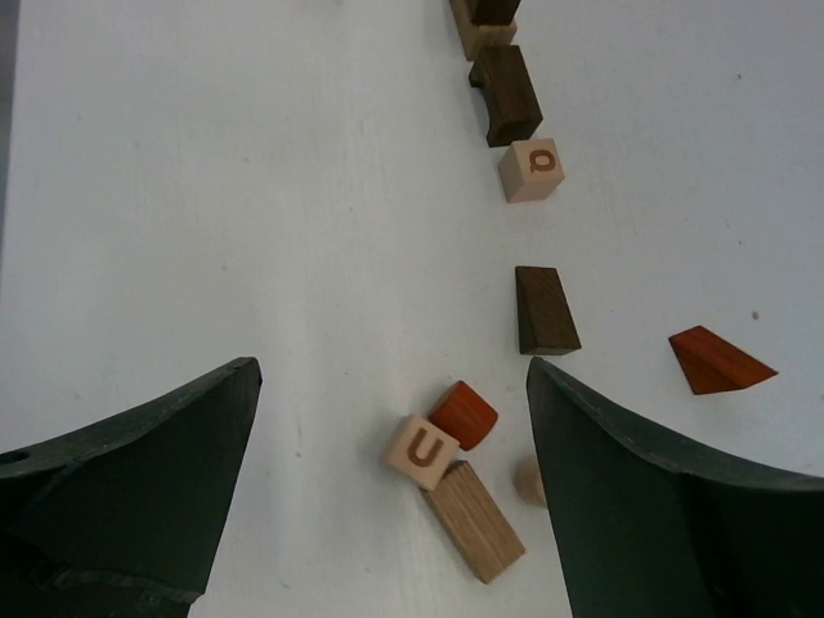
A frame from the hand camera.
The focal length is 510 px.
Prompt: Jaw opening for the red-brown wooden cube @ 462,412? Report lengths in mm.
Response: 32

Prompt: How far back from the lens is the long tan wooden block @ 475,522? Report lengths in mm.
Response: 274

Prompt: Give the 3D distance separating the long tan wooden block @ 475,522 and the red-brown wooden cube @ 462,412. Report lengths in mm.
Response: 60

